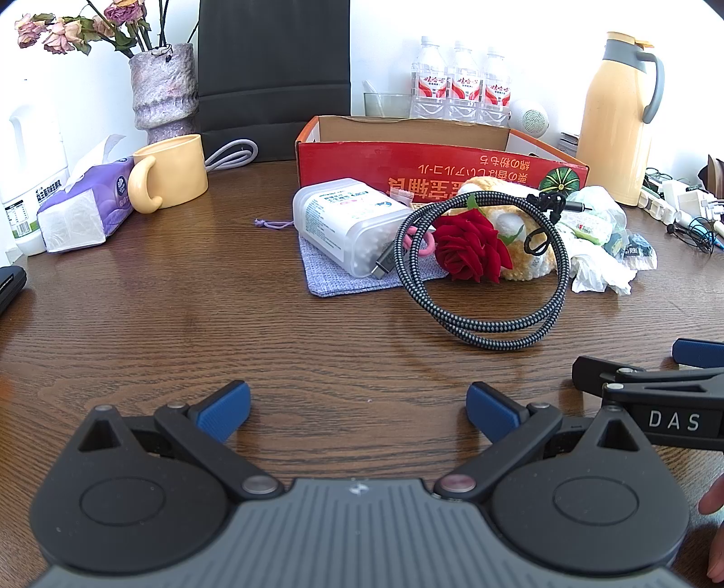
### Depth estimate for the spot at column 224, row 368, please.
0.172 m

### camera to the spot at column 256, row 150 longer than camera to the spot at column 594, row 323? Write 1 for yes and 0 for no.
1

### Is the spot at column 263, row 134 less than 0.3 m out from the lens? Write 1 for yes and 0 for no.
0

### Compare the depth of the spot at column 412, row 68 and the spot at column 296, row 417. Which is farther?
The spot at column 412, row 68

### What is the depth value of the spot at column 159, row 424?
0.079 m

